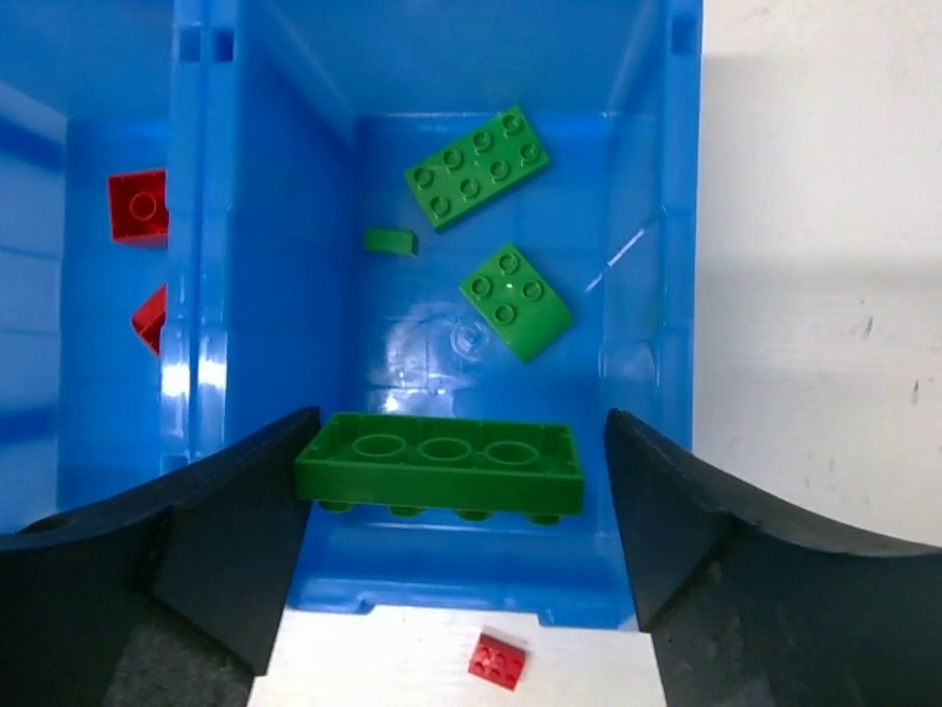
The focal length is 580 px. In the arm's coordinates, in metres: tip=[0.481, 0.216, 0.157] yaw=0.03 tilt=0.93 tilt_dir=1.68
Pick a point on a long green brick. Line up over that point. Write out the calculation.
Long green brick: at (440, 464)
Going straight down, the gripper lands at: (461, 423)
Gap right in the picture ~ 0.000 m
Gap up in the picture ~ -0.007 m
Picture right, in the arm's axes = (cos(yaw), sin(yaw)) = (cos(0.03), sin(0.03)) = (1.000, 0.030)
Picture up, in the arm's axes = (-sin(yaw), cos(yaw)) = (-0.030, 1.000)
Move = gap right * picture right + gap up * picture up = 0.000 * (1.000, 0.030) + (-0.007) * (-0.030, 1.000) = (0.000, -0.007) m
New position = tip + move = (0.481, 0.216) + (0.000, -0.007) = (0.481, 0.209) m
Distance to move = sqrt(0.000**2 + (-0.007)**2) = 0.007 m
Already lined up (within 0.02 m)? 0.007 < 0.02, so yes
